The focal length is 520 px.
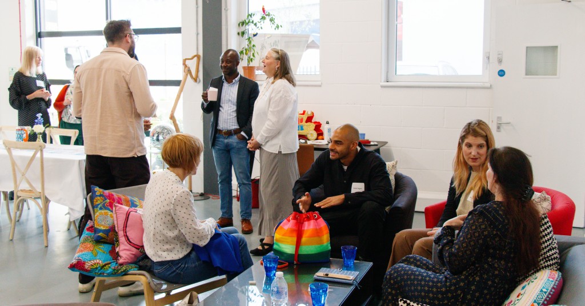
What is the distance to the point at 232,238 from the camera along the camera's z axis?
8.71ft

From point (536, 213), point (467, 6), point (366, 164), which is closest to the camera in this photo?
point (536, 213)

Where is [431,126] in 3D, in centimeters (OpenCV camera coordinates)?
(140, -27, 527)

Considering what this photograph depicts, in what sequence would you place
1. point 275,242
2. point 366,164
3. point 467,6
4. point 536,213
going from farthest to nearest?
point 467,6
point 366,164
point 275,242
point 536,213

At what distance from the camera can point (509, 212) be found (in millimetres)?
1941

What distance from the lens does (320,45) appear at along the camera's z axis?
5660mm

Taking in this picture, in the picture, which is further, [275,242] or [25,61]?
[25,61]

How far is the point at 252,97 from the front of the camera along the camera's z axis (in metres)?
4.54

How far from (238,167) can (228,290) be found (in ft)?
7.69

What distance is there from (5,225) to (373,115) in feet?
12.3

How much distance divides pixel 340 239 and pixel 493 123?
255 centimetres

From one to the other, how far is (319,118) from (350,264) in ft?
10.9

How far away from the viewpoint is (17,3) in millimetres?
7457

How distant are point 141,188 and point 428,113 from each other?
3.22m

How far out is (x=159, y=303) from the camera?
97.3 inches

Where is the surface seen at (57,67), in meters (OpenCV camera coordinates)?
(-3.45, -1.25, 7.63)

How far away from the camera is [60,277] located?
352cm

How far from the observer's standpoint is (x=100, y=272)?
250cm

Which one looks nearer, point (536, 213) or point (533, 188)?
point (536, 213)

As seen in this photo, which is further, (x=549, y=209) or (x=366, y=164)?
(x=366, y=164)

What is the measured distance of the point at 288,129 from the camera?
13.2ft

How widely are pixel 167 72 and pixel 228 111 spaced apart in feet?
8.59

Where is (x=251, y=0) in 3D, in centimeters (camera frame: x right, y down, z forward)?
(-48, -181, 616)
